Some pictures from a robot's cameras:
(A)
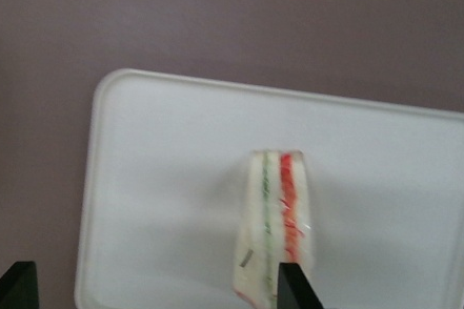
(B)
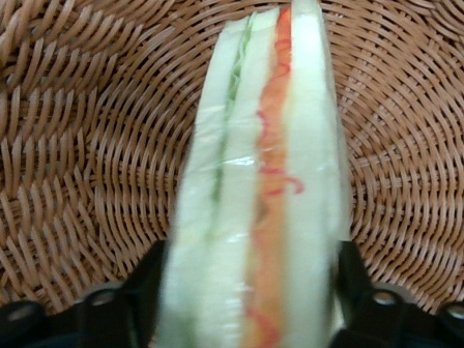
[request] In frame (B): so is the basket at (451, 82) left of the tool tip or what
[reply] No
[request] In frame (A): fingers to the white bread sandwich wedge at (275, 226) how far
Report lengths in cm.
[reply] Roughly 21.6 centimetres.
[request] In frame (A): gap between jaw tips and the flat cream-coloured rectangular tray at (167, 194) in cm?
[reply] It measures 24.2 centimetres.
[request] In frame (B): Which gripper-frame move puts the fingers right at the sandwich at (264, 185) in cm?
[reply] 0.4 centimetres right, 3.8 centimetres up and 2.3 centimetres back in the gripper frame.
